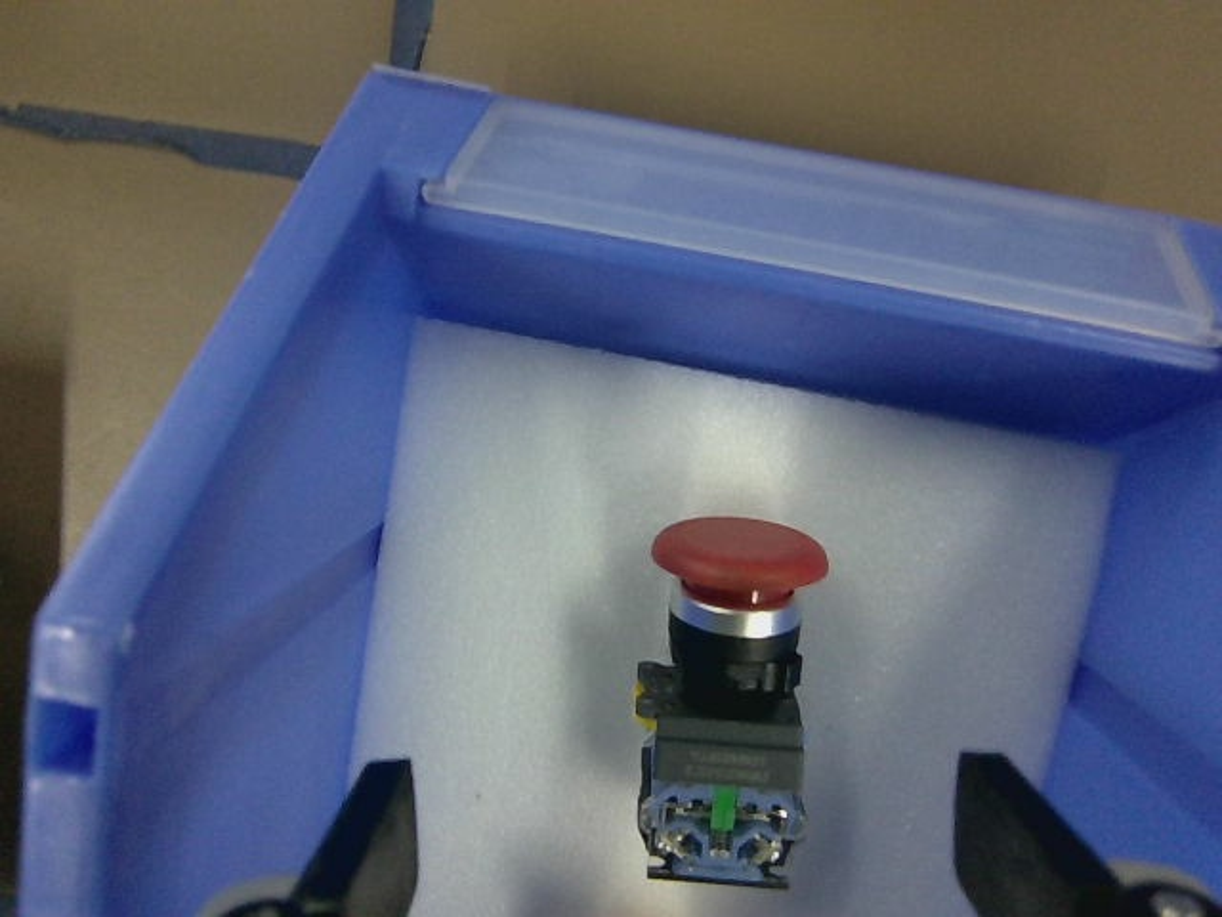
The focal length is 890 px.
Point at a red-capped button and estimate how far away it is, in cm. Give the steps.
Pixel: (732, 562)
Endpoints: (657, 563), (827, 563)
Size in the image = 827 − 657 = 170 px
True size ≈ 3.9 cm
Depth = focal length × true size ÷ size in the image = 890 × 3.9 ÷ 170 = 20.4 cm
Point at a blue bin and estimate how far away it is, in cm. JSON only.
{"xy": [201, 635], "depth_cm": 13.6}
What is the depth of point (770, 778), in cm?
18.7
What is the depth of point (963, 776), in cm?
14.1
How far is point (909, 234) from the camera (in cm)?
17.9
